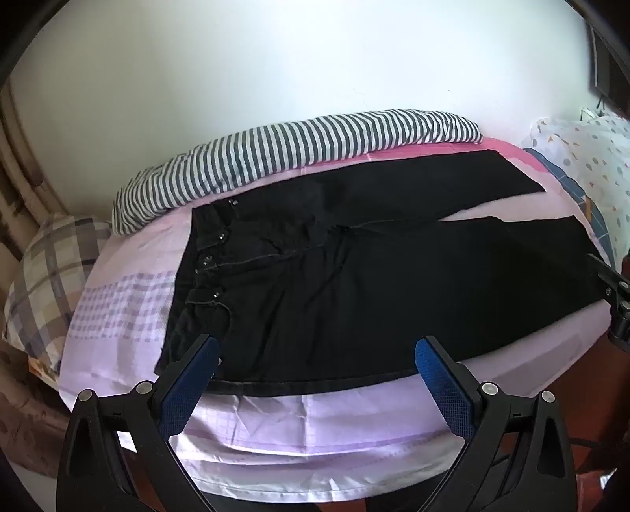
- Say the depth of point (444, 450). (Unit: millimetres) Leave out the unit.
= 162
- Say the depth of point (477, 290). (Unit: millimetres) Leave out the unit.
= 255
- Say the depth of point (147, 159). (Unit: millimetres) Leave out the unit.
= 556
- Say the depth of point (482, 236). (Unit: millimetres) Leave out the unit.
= 300
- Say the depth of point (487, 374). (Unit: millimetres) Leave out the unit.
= 191
